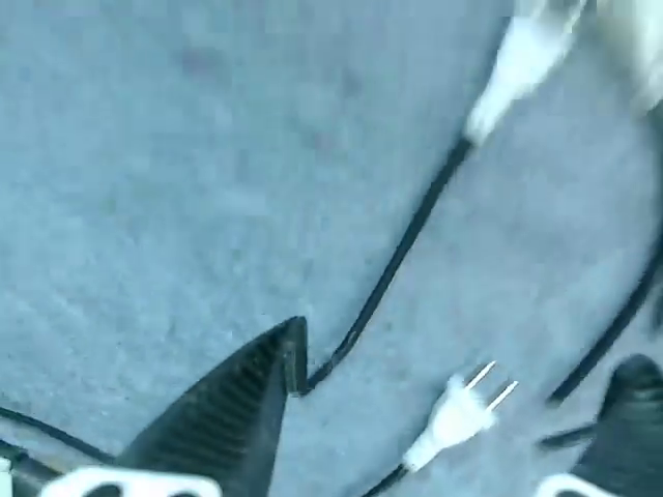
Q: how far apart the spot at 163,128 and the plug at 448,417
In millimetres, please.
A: About 166 mm, straight-line.
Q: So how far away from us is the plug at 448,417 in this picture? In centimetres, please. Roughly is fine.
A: Somewhere near 19 cm.
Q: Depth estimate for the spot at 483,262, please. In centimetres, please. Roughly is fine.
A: 19 cm, roughly.
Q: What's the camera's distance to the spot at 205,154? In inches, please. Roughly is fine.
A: About 8 in.
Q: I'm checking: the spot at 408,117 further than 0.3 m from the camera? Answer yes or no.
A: no
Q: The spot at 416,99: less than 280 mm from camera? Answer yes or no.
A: yes
